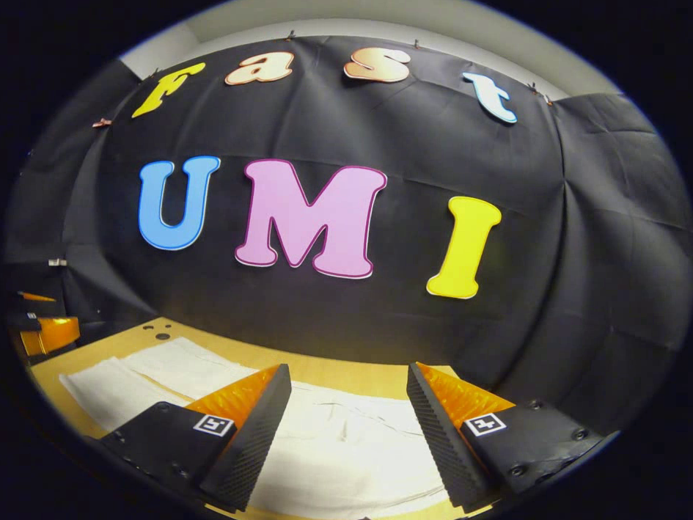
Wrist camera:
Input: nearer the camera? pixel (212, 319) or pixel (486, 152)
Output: Pixel (486, 152).
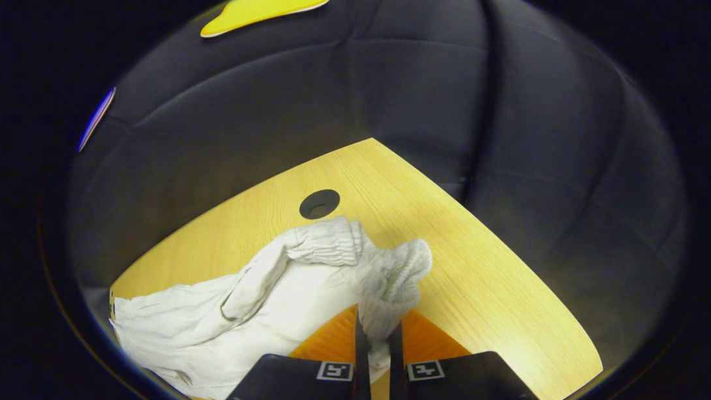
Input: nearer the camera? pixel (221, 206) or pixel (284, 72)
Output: Pixel (284, 72).
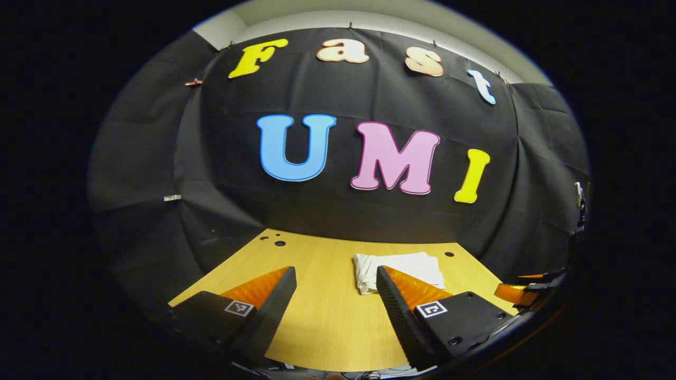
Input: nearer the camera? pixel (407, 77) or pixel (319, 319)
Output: Pixel (319, 319).
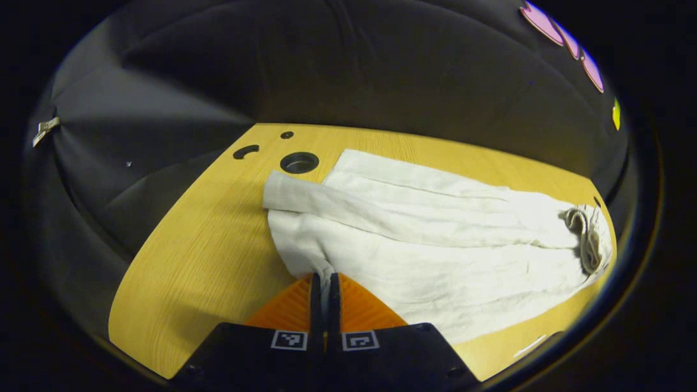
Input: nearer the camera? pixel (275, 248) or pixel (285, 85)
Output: Pixel (275, 248).
